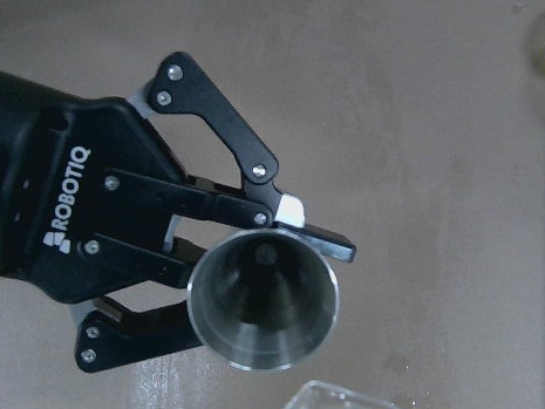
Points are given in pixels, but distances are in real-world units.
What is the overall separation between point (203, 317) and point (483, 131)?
31.1cm

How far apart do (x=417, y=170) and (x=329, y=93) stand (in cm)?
9.0

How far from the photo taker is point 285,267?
215mm

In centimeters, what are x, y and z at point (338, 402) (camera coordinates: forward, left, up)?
(41.3, -5.1, -15.4)

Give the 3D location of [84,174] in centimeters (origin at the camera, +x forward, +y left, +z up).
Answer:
(18.7, 6.4, 1.0)

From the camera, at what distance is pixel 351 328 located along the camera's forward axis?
16.31 inches

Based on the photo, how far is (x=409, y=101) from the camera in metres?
0.412

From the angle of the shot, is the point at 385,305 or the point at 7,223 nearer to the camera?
the point at 7,223

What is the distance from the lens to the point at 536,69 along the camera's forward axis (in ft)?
1.311

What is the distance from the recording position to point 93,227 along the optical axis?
0.190 metres

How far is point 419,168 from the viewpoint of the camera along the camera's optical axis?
0.410 metres

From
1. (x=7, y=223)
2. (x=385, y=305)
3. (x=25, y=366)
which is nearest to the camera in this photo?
(x=7, y=223)

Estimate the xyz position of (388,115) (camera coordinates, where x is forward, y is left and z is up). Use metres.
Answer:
(0.414, -0.089, 0.068)

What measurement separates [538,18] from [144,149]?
0.342 m

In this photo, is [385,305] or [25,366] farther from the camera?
[25,366]

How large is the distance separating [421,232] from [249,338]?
26.2 centimetres

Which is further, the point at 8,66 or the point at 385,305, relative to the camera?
the point at 8,66

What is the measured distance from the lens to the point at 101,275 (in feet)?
0.633

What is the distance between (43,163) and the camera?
182mm

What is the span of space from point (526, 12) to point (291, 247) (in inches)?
12.47

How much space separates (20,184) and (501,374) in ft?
1.188

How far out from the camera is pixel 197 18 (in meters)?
0.436

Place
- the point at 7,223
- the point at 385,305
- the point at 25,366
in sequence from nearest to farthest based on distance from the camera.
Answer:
the point at 7,223 → the point at 385,305 → the point at 25,366
